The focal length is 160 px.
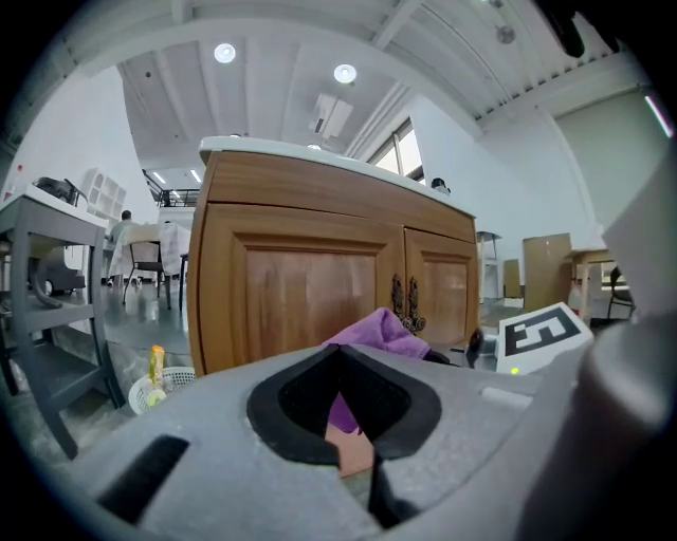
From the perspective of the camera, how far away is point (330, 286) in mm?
203

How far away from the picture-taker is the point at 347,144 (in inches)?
185.61

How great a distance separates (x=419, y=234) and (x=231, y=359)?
13.18 inches

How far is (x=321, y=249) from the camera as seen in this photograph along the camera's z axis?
199mm

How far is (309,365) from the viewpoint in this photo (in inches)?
3.11

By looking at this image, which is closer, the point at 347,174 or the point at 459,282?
the point at 347,174

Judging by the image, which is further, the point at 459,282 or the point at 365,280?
the point at 459,282

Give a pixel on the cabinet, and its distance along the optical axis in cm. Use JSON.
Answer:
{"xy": [306, 285], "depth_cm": 19.2}

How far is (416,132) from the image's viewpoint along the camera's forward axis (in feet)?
8.769

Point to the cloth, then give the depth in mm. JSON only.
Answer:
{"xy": [383, 331], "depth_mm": 158}

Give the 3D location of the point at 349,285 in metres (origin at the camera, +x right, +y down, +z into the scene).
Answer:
(0.015, 0.025, 0.213)

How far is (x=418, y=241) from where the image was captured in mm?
259

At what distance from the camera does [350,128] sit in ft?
13.177

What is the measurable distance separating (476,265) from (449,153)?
10.052ft

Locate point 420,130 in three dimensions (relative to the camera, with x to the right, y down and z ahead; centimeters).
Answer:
(174.0, -290.3, 255.4)

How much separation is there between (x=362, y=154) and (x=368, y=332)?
237.44 inches

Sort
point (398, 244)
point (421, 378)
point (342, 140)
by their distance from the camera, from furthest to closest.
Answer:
point (342, 140)
point (398, 244)
point (421, 378)

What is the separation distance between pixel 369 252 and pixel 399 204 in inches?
4.09

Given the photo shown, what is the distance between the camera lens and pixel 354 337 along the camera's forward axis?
0.480ft
